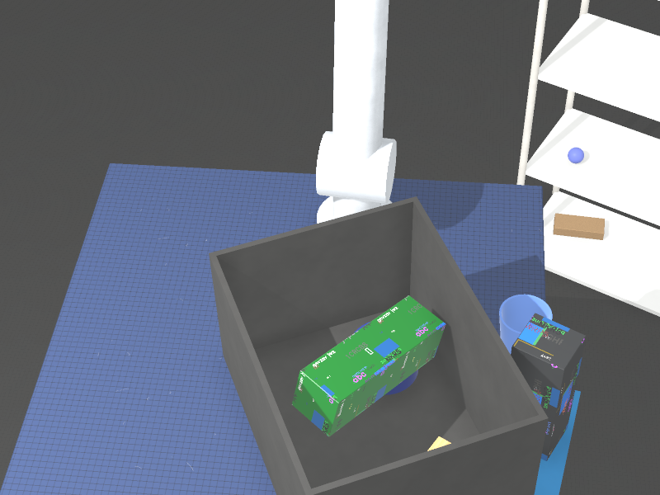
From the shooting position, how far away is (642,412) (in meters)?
2.81

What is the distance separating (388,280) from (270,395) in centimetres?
38.1

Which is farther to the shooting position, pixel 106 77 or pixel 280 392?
pixel 106 77

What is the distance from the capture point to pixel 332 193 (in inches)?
71.73

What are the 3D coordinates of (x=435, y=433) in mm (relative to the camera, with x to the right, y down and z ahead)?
(145, 257, 1659)

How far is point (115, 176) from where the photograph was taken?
6.683 feet

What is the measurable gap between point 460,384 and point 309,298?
248 millimetres

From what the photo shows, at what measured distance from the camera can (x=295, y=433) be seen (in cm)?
166.4

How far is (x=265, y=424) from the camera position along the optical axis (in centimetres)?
152.0

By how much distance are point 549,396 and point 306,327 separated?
15.86 inches

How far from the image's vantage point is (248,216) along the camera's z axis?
1963 mm

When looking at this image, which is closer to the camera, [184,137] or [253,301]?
[253,301]

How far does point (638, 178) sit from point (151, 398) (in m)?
1.61

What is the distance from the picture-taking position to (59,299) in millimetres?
3099

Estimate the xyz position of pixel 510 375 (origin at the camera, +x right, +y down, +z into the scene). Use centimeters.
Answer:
(22.1, 15.7, 147.3)

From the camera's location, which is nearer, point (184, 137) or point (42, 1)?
point (184, 137)

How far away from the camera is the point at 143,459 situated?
164.6cm
